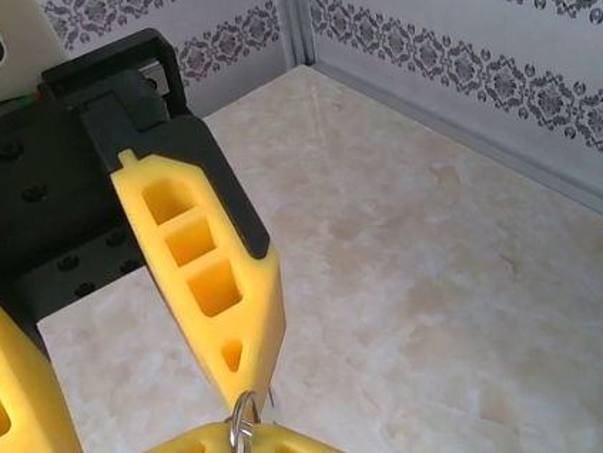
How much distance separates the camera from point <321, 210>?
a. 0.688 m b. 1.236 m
a. 0.688 m
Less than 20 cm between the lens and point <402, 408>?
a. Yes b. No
b. No
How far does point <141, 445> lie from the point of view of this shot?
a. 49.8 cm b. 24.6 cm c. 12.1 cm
a. 49.8 cm
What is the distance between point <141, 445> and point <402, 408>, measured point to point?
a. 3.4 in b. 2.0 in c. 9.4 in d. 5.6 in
c. 9.4 in
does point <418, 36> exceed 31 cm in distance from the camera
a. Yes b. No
a. Yes
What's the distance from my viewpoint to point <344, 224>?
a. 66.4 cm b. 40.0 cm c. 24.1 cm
a. 66.4 cm
